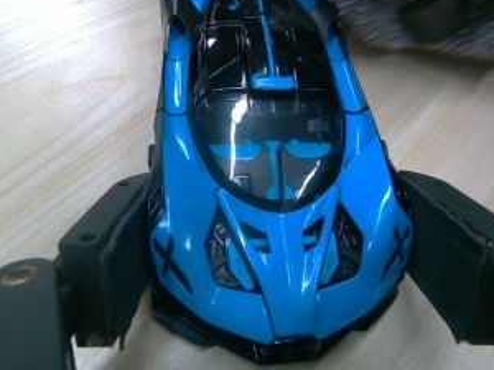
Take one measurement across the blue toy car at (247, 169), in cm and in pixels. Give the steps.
True size ≈ 5.9 cm
Edges: (152, 169), (394, 169)
Size in pixels = 394 - 152 = 242 px
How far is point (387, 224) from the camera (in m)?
0.08
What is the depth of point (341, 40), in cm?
10.7
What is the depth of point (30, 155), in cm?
11.9
